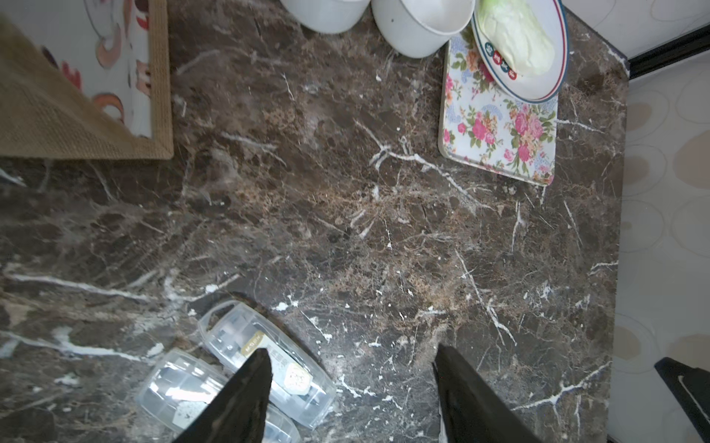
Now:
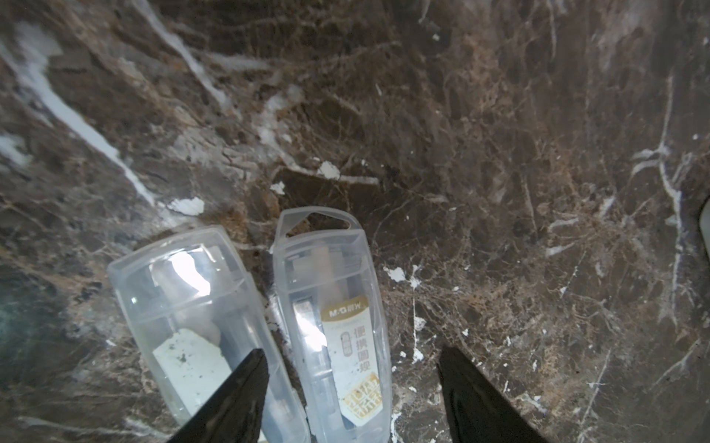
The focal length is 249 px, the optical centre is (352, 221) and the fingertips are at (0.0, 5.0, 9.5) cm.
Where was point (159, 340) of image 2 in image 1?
[172, 415]
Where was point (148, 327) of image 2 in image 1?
[164, 412]
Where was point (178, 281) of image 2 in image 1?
[167, 384]
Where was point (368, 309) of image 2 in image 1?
[265, 335]
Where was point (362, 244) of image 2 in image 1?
[244, 308]
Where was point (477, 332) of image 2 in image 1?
[354, 301]
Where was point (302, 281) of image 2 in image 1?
[224, 345]
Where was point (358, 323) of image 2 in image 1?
[265, 345]
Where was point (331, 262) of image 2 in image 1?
[234, 327]
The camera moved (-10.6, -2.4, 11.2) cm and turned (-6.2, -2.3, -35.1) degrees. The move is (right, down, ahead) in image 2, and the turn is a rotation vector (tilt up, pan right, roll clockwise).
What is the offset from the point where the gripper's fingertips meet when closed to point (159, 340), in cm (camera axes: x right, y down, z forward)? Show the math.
Same point in image 1: (172, 415)
Lens distortion: small, but non-square pixels can throw off triangulation
Depth by eye: about 9.2 cm
Right of the camera: about -7.1 cm
Down from the camera: about 4.1 cm
Offset = (right, down, depth) - fingertips = (-7.1, 4.1, 9.2) - (0.0, 5.0, 9.5) = (-7.1, -0.9, -0.3) cm
Between the fingers? no
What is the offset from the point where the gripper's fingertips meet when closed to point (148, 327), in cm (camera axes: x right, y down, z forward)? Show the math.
Same point in image 1: (164, 412)
Lens distortion: small, but non-square pixels can throw off triangulation
Depth by eye: about 9.0 cm
Right of the camera: about -7.4 cm
Down from the camera: about 3.6 cm
Offset = (right, down, depth) - fingertips = (-7.4, 3.6, 9.0) - (0.0, 5.0, 9.5) = (-7.4, -1.4, -0.5) cm
Between the fingers? no
